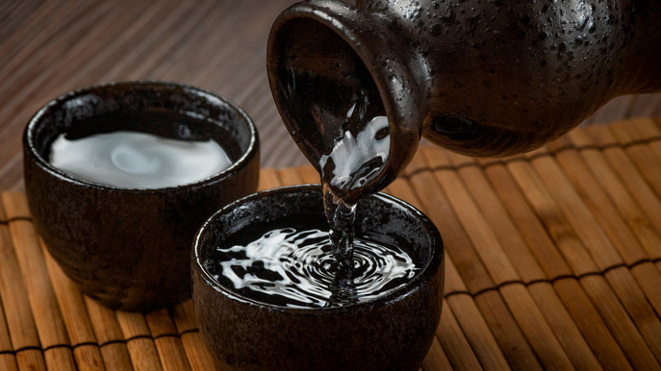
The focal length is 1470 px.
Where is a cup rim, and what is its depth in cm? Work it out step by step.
Position in the image: (346, 309)
Endpoints: (192, 257), (443, 260)
Span in pixels = √((443 - 192)² + (260 - 257)²) = 251 px
Physical span ≈ 5.3 cm
Distance from the camera = focal length · physical span / span in pixels = 1470 · 5.3 / 251 = 31.0 cm
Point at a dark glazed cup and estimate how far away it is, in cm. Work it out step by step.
Position in the image: (133, 220)
Endpoints: (77, 282), (198, 89)
Span in pixels = √((198 - 77)² + (282 - 89)²) = 228 px
Physical span ≈ 5.5 cm
Distance from the camera = focal length · physical span / span in pixels = 1470 · 5.5 / 228 = 35.5 cm
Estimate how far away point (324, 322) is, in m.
0.300
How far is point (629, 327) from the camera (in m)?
0.360
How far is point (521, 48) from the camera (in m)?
0.286
